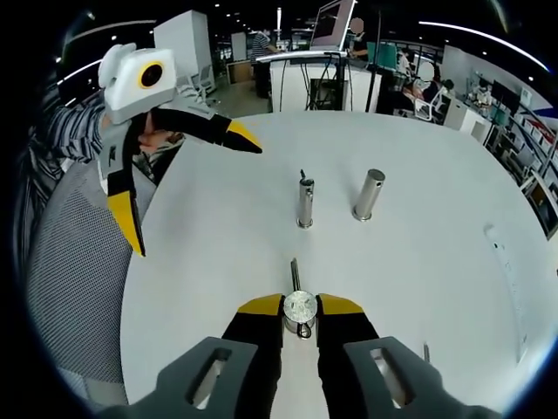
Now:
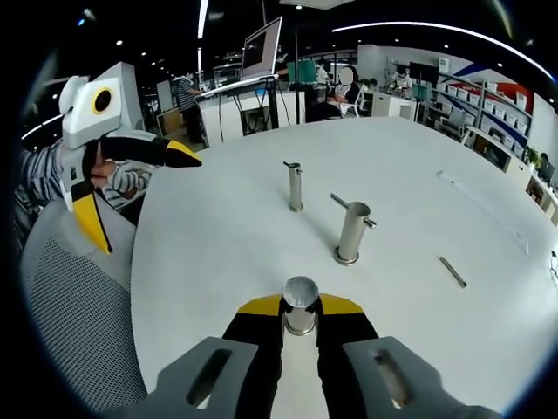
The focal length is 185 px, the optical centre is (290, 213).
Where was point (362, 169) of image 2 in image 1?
[405, 194]
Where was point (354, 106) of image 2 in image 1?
[429, 105]
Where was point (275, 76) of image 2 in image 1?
[343, 53]
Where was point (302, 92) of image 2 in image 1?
[379, 76]
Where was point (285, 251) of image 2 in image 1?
[269, 271]
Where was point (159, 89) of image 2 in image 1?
[233, 39]
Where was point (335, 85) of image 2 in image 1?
[415, 78]
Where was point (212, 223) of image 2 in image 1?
[218, 211]
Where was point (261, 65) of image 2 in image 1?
[330, 38]
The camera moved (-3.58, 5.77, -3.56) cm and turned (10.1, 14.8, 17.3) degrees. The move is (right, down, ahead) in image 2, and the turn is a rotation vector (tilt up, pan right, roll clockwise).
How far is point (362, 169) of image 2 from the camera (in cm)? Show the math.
Same point in image 1: (405, 194)
Lens distortion: too large to triangulate
Estimated depth ≈ 31.8 cm
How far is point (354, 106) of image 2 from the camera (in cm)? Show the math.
Same point in image 1: (429, 105)
Lens distortion: too large to triangulate
Estimated depth ≈ 200.6 cm
